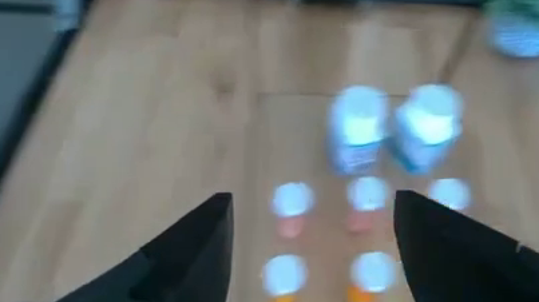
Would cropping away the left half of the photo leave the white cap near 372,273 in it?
Yes
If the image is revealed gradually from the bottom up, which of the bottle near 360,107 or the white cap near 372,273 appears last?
The bottle
